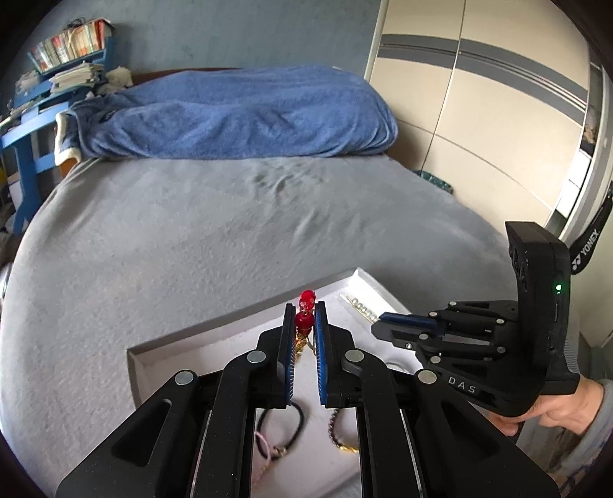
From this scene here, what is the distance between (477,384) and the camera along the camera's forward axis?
0.09 meters

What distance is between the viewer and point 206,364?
0.670ft

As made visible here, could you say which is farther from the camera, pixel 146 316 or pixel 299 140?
pixel 299 140

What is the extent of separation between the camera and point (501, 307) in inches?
6.05

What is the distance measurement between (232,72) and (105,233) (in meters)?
0.92

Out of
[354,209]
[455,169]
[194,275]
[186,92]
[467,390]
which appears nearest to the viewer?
[467,390]

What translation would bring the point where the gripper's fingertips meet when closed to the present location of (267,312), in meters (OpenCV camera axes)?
(-0.043, 0.031, 0.121)

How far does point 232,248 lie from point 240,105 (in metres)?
0.65

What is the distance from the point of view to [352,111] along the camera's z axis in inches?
32.05

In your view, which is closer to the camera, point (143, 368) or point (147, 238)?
point (143, 368)

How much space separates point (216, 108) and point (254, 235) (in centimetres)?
60.4

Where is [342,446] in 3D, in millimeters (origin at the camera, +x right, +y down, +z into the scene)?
(32, 174, 158)

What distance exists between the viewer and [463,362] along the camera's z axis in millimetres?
114

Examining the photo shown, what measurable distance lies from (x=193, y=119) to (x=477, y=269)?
0.95 metres

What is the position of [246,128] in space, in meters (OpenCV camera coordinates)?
(-0.209, -0.433, 0.719)

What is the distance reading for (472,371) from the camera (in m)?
0.11

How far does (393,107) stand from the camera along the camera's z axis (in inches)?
57.31

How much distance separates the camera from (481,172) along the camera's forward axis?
3.363ft

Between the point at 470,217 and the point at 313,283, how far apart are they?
0.66m

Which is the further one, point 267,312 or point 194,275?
point 194,275

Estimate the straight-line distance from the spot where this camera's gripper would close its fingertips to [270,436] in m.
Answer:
0.14

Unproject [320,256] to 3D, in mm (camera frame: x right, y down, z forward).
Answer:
(22, 6, 379)

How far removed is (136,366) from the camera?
6.38 inches

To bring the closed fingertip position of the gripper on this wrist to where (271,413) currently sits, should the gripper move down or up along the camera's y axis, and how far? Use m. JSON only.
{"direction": "down", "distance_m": 0.113}

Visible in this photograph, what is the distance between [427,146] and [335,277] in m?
1.48

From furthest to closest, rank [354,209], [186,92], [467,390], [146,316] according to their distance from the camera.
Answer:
[186,92] → [354,209] → [146,316] → [467,390]

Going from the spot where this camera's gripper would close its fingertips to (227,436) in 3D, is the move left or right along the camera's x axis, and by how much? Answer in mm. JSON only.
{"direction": "left", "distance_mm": 19}
